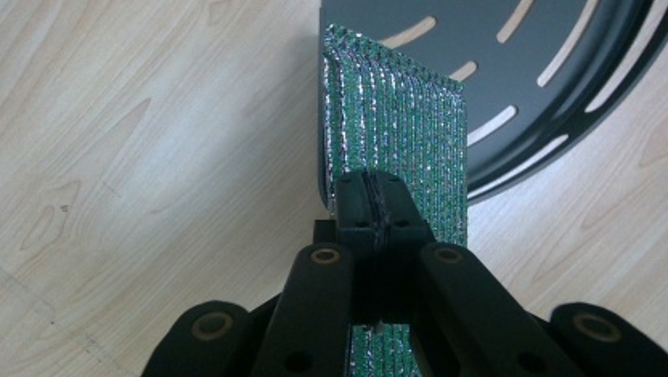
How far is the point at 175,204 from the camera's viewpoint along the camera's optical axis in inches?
9.17

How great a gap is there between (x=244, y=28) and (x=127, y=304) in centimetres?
20.2

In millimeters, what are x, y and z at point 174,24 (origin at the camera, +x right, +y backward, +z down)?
(-104, -225, -106)

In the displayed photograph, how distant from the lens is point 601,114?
0.675ft

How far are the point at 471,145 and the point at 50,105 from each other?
0.279m

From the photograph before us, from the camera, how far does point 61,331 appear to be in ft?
0.778

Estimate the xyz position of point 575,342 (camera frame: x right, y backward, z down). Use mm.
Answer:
(38, -54, 24)

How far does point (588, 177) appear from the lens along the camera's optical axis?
0.239m

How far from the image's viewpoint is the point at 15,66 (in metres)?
0.225

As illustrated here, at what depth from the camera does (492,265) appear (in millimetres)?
241

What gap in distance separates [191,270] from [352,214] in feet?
0.613

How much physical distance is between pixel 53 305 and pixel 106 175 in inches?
3.83

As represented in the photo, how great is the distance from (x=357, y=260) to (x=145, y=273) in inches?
8.16

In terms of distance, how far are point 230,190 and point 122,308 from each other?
11.1 cm

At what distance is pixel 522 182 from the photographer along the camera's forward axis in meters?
0.235

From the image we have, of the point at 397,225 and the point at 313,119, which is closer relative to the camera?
the point at 397,225

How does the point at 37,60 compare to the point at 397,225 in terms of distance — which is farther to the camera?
the point at 37,60

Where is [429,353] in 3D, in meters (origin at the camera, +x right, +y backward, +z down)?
(0.020, -0.071, 0.034)

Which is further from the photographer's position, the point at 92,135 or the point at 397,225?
the point at 92,135

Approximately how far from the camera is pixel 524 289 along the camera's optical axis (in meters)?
0.243

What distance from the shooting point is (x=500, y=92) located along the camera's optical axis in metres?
0.232
